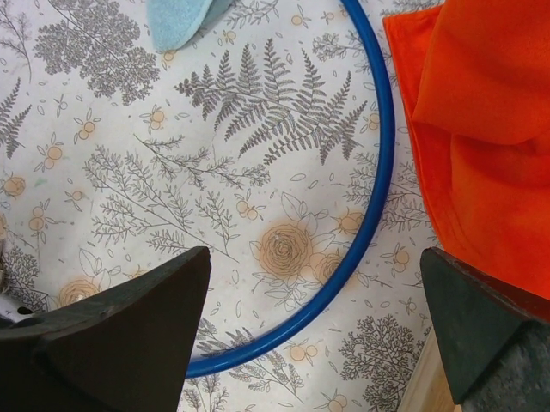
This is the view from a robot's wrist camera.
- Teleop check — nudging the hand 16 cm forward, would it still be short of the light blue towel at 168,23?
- yes
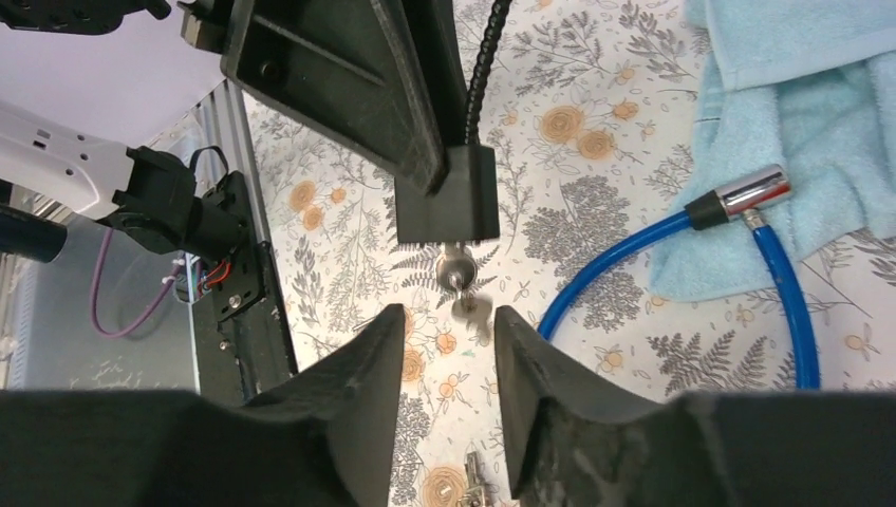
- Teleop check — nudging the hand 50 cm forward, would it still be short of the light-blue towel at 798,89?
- no
